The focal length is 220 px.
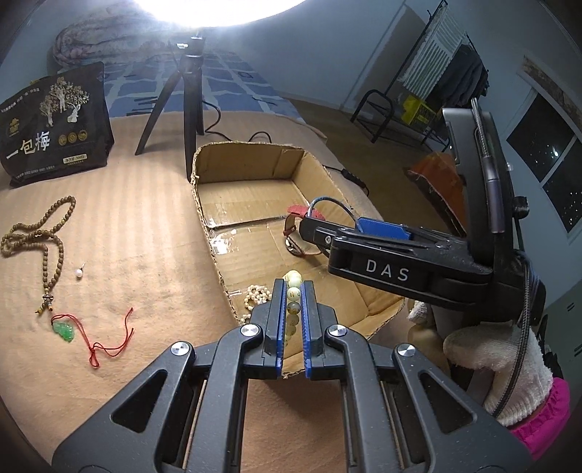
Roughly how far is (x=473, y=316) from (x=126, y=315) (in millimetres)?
262

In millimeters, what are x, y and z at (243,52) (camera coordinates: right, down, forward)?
(-327, -1211, 1161)

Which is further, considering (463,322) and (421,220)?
(421,220)

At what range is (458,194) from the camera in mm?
1172

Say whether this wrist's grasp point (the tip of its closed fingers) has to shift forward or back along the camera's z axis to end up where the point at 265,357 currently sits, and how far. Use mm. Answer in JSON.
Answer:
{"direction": "back", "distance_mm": 61}

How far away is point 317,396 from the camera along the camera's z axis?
0.178 metres

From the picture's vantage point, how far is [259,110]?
52.8cm

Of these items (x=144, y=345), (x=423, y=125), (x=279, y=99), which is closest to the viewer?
(x=144, y=345)

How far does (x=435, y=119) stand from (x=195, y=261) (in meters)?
2.495

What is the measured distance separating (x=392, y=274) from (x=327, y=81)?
1989mm

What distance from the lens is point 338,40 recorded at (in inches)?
49.74

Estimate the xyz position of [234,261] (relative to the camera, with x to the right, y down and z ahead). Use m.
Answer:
(-0.062, 0.035, 0.236)

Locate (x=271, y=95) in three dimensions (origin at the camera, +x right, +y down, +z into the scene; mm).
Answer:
(-68, -445, 649)

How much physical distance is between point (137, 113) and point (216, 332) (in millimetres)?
483

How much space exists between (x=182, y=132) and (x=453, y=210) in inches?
61.49

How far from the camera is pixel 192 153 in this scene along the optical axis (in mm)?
277

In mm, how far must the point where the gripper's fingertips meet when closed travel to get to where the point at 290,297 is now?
13

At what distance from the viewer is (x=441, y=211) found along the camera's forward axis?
1.312 meters

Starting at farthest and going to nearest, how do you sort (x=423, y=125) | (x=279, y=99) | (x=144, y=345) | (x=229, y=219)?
1. (x=423, y=125)
2. (x=279, y=99)
3. (x=229, y=219)
4. (x=144, y=345)

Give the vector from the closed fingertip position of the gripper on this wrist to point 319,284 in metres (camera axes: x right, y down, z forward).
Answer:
(0.032, 0.029, 0.123)

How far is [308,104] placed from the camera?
1.682m

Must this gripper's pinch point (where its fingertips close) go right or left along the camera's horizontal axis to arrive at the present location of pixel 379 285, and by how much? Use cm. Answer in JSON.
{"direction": "right", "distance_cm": 4.1}

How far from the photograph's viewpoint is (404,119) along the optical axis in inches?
66.24

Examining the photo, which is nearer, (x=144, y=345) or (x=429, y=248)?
(x=429, y=248)

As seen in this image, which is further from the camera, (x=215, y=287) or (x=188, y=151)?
(x=188, y=151)

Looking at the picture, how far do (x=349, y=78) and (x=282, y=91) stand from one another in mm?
633

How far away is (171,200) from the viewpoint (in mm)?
258
